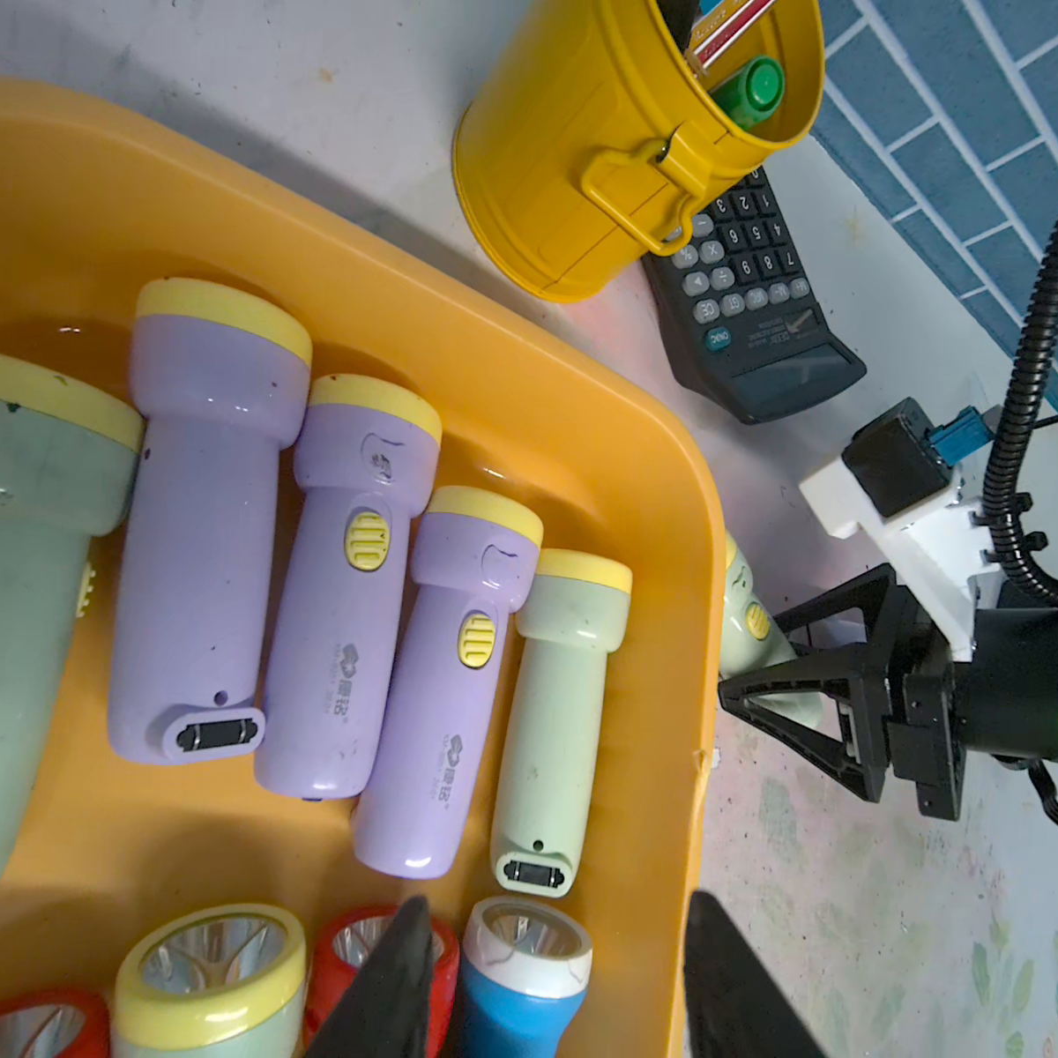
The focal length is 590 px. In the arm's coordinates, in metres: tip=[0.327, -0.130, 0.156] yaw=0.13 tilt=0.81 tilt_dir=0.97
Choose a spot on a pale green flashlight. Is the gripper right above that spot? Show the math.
Pale green flashlight: pixel (743, 605)
Spot straight below the gripper: (362, 775)
Error right in the image ≈ 0.174 m
Error up in the image ≈ 0.051 m
Image right, in the arm's axes = (cos(yaw), sin(yaw)) = (cos(0.13), sin(0.13)) = (0.992, 0.130)
Image up, in the arm's axes = (-sin(yaw), cos(yaw)) = (-0.130, 0.992)
Move = error right × image right + error up × image up = 0.174 × (0.992, 0.130) + 0.051 × (-0.130, 0.992) = (0.166, 0.073) m
New position = tip + move = (0.327, -0.130) + (0.166, 0.073) = (0.493, -0.057) m
Length of the move = √(0.166² + 0.073²) = 0.181 m
Lined up (within 0.02 m)? 0.181 ≥ 0.02, so no
